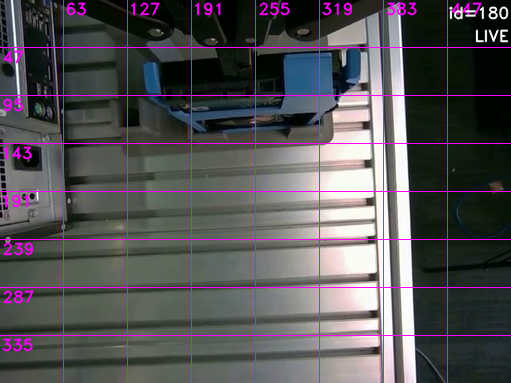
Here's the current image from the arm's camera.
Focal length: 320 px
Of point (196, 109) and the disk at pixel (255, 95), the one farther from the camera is point (196, 109).
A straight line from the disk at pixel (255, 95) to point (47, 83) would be 25 cm long.
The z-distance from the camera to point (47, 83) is 30 cm.
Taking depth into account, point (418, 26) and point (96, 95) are 117 cm apart.
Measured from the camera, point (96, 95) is 33 cm away.
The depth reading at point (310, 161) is 33 cm.
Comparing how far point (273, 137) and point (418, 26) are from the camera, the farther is point (418, 26).
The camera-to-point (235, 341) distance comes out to 33 cm.
